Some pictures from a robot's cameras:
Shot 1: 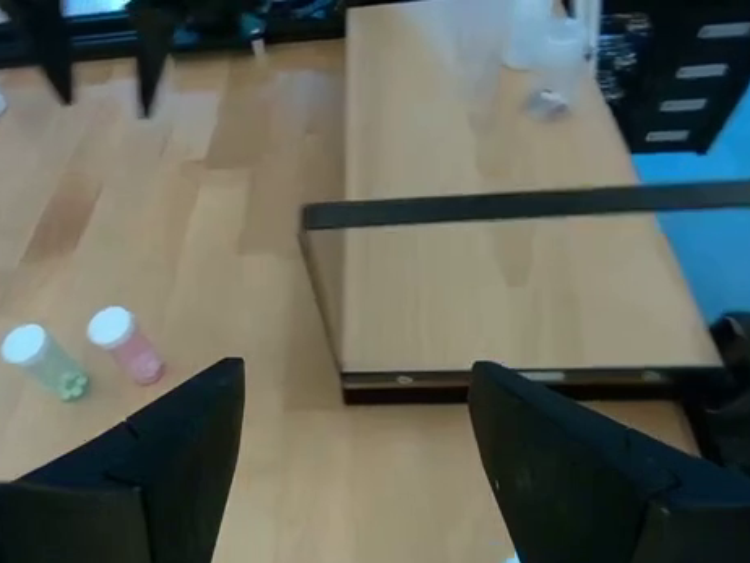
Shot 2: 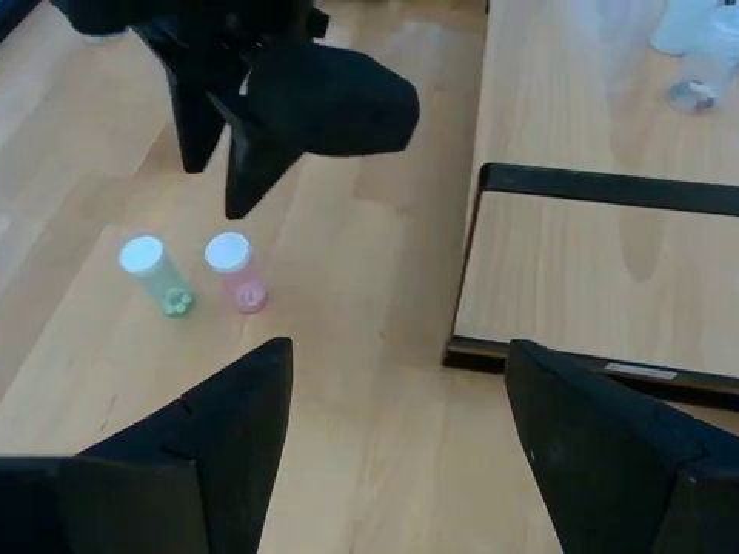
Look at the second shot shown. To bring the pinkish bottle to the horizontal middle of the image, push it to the right.
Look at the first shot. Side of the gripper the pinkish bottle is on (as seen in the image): left
